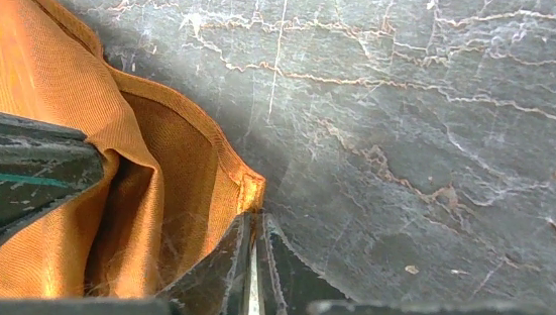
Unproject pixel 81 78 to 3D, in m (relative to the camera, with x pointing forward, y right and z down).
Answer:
(0.167, -0.076, -0.031)

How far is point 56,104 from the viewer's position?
0.515ft

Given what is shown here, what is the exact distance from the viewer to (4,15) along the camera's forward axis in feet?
0.693

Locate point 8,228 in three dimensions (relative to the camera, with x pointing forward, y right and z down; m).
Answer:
(0.108, -0.069, 0.018)

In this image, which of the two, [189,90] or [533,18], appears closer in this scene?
[533,18]

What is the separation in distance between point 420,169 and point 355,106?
2.7 cm

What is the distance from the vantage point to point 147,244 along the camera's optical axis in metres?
0.168

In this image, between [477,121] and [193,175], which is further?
[193,175]

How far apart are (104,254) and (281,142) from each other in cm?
9.2

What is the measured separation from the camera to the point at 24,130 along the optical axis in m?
0.103

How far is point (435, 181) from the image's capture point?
0.399 feet

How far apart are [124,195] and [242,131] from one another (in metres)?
0.055

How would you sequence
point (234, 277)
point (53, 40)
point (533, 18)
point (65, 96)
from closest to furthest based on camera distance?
point (234, 277) < point (533, 18) < point (65, 96) < point (53, 40)

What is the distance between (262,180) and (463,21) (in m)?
0.077

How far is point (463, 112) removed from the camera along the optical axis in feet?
0.388

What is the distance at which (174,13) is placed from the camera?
0.603 feet

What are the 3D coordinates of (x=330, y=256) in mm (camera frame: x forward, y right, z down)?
(139, 17, 32)

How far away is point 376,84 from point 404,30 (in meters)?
0.017

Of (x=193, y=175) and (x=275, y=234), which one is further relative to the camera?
(x=193, y=175)

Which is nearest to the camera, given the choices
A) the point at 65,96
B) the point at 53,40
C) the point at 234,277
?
the point at 234,277

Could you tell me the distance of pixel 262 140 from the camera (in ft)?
0.510

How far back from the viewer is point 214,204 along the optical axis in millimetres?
163

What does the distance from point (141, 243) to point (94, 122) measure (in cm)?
5.1
